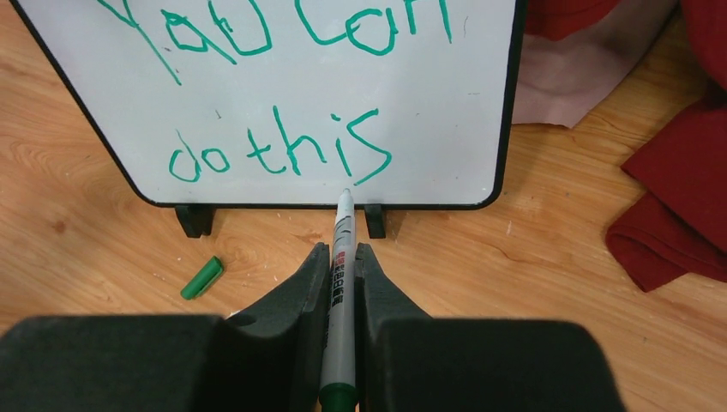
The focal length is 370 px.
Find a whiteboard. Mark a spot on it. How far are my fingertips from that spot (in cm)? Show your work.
Where the fingertips would meet: at (345, 252), depth ~ 14.9 cm
Whiteboard: at (263, 102), depth ~ 24.0 cm
Forward = object depth - fingertip depth = 24.0 - 14.9 = 9.1 cm
Right of the fingertips ~ -5.7 cm
Down from the fingertips ~ -8.6 cm
Distance = sqrt(forward**2 + right**2 + down**2) = sqrt(9.1**2 + (-5.7)**2 + (-8.6)**2) = 13.8 cm
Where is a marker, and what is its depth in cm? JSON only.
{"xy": [337, 395], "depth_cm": 8.1}
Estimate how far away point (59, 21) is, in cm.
22.6
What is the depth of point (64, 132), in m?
0.397
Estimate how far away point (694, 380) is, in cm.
23.6
